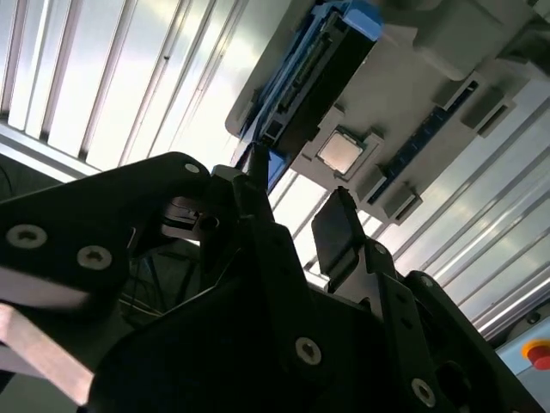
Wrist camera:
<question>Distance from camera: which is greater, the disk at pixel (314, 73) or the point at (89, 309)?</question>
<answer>the disk at pixel (314, 73)</answer>
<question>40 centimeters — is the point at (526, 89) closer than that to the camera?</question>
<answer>yes</answer>
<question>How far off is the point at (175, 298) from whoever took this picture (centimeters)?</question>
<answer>approx. 146.1 centimeters</answer>
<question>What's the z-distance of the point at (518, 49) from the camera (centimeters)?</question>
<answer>approx. 27.3 centimeters</answer>
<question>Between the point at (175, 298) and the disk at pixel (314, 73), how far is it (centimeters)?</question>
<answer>approx. 145.2 centimeters</answer>
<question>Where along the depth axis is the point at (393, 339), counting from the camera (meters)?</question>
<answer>approx. 0.077 meters</answer>
